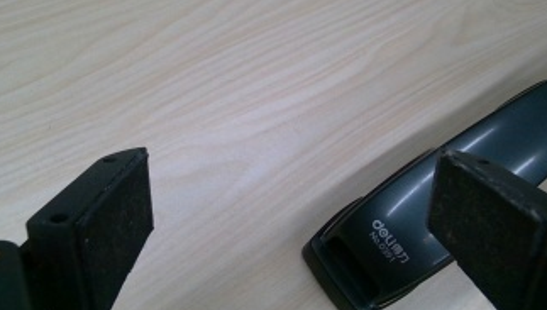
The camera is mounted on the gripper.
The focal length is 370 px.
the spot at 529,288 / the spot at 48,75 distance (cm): 25.9
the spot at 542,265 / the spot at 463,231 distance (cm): 2.2
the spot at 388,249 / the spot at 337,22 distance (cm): 19.3
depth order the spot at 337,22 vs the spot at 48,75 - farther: spot at 337,22
